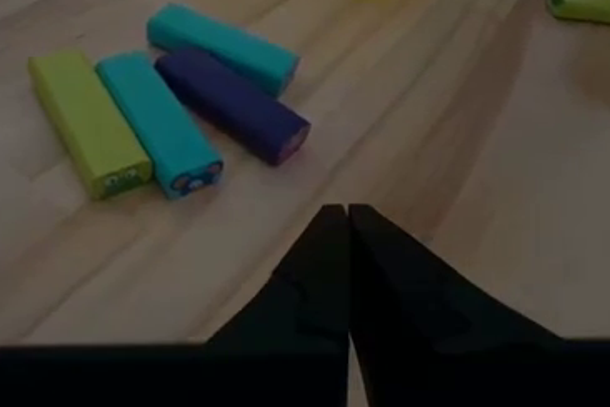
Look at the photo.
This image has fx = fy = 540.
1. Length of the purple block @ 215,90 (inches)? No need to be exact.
3
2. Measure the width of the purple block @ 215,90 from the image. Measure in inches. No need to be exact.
1
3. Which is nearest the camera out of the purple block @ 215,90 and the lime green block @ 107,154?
lime green block
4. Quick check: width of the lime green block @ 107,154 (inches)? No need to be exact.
1
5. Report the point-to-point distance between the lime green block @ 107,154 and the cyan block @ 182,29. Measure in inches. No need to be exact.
3
